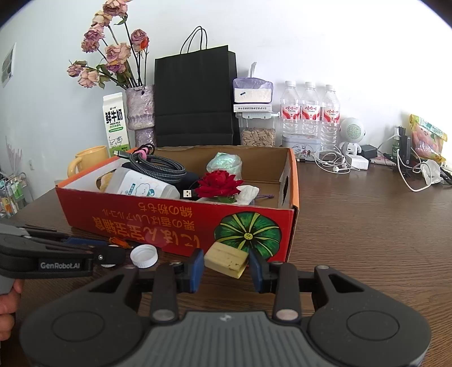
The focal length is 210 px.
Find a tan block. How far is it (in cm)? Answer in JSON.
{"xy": [226, 260], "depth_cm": 14.3}
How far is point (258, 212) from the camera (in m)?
0.166
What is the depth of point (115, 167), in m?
0.367
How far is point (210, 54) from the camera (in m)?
0.486
